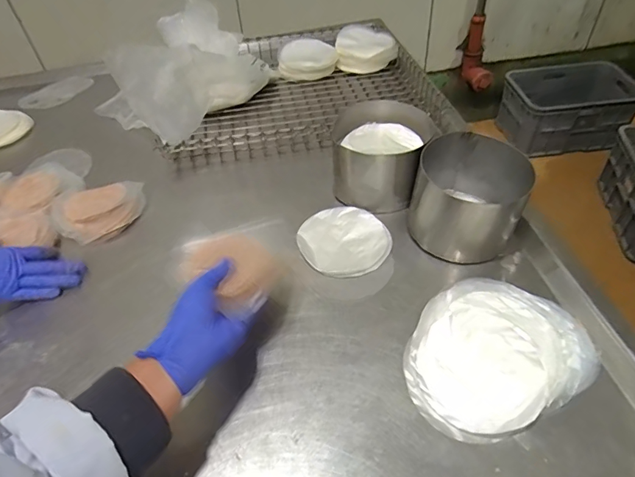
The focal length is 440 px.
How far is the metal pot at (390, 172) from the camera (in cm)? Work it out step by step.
Edges: (383, 99), (383, 213)
Real span ≈ 17.1 cm
Span in pixels = 213 - 99 = 114 px
Distance from the camera = focal length * real span / span in pixels = 440 * 17.1 / 114 = 66.0 cm
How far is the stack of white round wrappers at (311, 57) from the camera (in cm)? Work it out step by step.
Edges: (277, 59), (337, 59)
Real span ≈ 13.7 cm
Span in pixels = 337 - 277 = 60 px
Distance from the camera = focal length * real span / span in pixels = 440 * 13.7 / 60 = 100.5 cm
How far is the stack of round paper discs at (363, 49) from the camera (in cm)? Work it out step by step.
Edges: (334, 47), (398, 47)
Real span ≈ 14.7 cm
Span in pixels = 398 - 334 = 64 px
Distance from the camera = focal length * real span / span in pixels = 440 * 14.7 / 64 = 101.1 cm
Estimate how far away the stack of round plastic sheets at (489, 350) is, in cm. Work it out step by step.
Edges: (403, 360), (600, 361)
Real span ≈ 21.3 cm
Span in pixels = sqrt((600 - 403)^2 + (361 - 360)^2) = 197 px
Distance from the camera = focal length * real span / span in pixels = 440 * 21.3 / 197 = 47.6 cm
